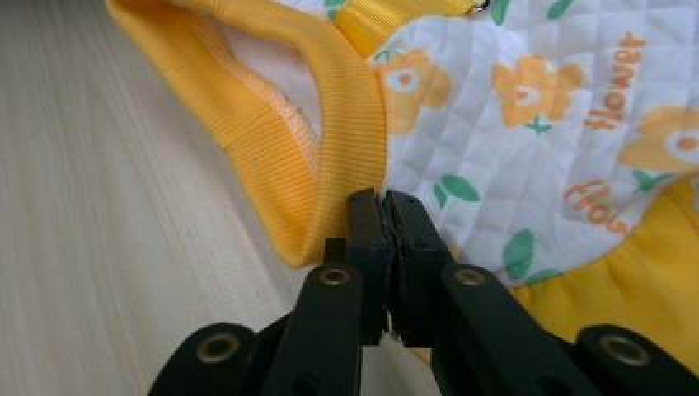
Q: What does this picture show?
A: A black gripper at a small white and yellow flower-print garment on a pale wood-grain surface.
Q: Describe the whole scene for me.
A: A small white quilted garment with an orange flower print and yellow trim lies on a light wood-grain surface. A black two-finger gripper reaches in from the bottom, with its fingertips close together by the ribbed yellow edge.
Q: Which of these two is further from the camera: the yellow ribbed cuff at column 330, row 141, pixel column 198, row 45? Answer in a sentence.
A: My answer is pixel column 198, row 45.
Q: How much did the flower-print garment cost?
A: Can't tell the cost from the photo.
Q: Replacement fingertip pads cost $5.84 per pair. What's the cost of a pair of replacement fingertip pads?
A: $5.84 per pair
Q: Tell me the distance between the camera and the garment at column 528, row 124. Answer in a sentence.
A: I'd estimate 10.2 centimetres.
